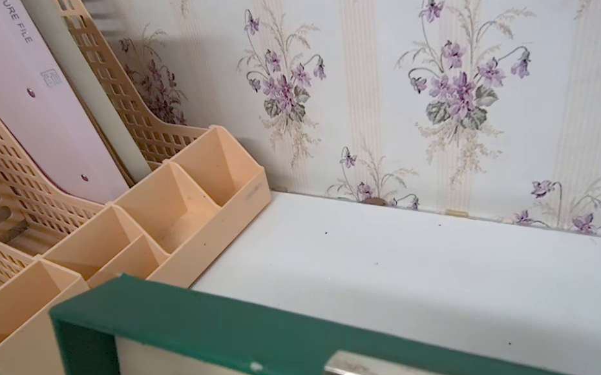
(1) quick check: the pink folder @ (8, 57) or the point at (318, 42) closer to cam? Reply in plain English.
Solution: The pink folder @ (8, 57), by the look of it.
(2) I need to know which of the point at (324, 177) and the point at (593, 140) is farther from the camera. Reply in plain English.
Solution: It's the point at (324, 177).
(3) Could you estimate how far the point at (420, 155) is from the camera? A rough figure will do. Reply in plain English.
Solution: The depth is 19 inches.
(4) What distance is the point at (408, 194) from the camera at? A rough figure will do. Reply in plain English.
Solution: Roughly 20 inches.
